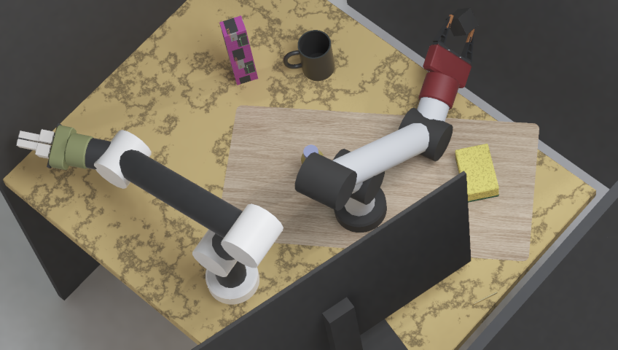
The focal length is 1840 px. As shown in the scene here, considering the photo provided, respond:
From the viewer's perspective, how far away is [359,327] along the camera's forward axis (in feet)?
11.597

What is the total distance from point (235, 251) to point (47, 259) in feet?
3.218

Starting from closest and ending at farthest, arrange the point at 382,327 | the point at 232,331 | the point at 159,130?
the point at 232,331
the point at 382,327
the point at 159,130

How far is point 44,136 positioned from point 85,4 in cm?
28.4

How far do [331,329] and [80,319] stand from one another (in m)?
1.191

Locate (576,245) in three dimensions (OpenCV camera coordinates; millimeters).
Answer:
(448, 118, 3083)

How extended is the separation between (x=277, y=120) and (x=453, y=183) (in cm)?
70.1

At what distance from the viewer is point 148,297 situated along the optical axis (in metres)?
3.731

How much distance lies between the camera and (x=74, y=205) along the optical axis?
3.846 meters

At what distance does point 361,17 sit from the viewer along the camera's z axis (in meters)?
4.731

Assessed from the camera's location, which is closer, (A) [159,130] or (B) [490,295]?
(B) [490,295]

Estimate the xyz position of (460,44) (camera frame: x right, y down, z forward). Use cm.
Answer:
(36.5, -31.6, 443.2)

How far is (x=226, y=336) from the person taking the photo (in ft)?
10.518

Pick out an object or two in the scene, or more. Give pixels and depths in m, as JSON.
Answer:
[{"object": "box", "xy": [238, 49], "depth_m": 3.821}, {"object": "sponge", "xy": [478, 172], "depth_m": 3.743}]

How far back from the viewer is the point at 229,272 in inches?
142.48

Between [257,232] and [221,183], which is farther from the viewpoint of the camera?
[221,183]

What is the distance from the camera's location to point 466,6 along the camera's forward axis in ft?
13.946

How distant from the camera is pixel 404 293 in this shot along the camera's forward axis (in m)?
3.541
